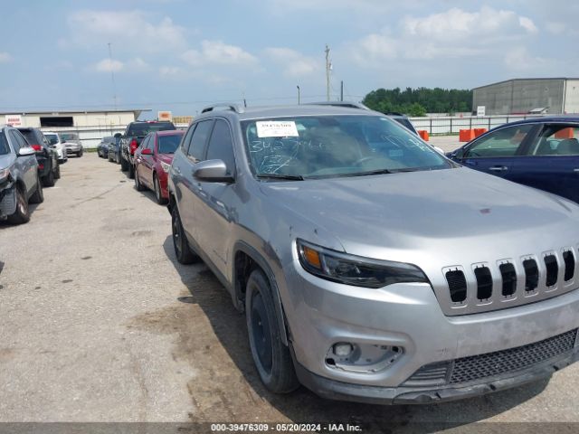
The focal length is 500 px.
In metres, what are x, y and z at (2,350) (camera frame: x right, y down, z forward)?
(-2.24, 1.04, 3.93)

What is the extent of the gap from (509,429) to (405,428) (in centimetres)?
56

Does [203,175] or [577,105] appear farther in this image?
[577,105]

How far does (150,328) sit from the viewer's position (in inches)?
167

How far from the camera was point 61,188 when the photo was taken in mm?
14406

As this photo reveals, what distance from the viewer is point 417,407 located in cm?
300

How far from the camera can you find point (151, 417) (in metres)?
2.97

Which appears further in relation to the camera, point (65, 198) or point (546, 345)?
point (65, 198)

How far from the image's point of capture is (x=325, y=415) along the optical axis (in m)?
2.93

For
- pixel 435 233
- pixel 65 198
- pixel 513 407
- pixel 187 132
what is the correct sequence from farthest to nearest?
1. pixel 65 198
2. pixel 187 132
3. pixel 513 407
4. pixel 435 233

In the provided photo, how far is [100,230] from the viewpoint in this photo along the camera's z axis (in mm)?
8344

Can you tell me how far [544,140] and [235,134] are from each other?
422cm

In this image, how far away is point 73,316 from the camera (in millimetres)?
4578

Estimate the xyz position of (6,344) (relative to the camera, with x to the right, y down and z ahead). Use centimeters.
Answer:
(-226, 102, 402)

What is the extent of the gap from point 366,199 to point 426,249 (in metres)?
0.68

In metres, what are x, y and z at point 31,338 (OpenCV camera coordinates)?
(-2.12, 1.00, 4.13)

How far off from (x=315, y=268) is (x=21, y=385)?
2292 millimetres

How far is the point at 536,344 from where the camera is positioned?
8.52 ft

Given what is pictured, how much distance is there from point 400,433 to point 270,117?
2.52 m

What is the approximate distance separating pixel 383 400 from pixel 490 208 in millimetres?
1217

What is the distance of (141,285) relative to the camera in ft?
17.7

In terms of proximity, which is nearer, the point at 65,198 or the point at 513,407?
the point at 513,407

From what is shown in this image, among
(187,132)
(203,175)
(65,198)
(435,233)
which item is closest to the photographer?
(435,233)
